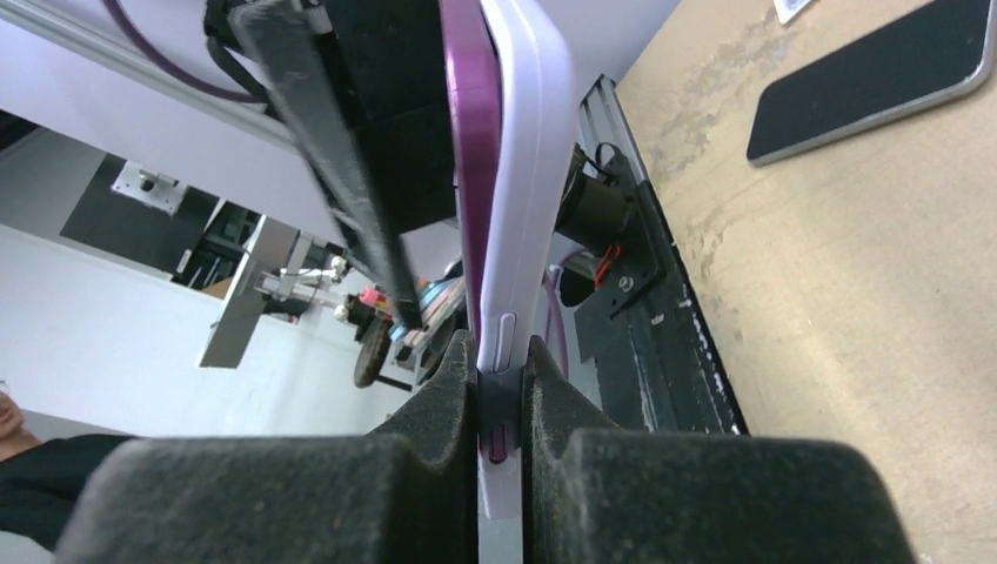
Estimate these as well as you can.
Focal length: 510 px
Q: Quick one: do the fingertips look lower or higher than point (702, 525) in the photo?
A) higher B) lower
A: A) higher
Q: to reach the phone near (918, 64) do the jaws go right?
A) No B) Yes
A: B) Yes
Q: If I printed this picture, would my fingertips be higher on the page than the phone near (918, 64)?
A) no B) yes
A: A) no
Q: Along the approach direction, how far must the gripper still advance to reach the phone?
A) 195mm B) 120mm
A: A) 195mm
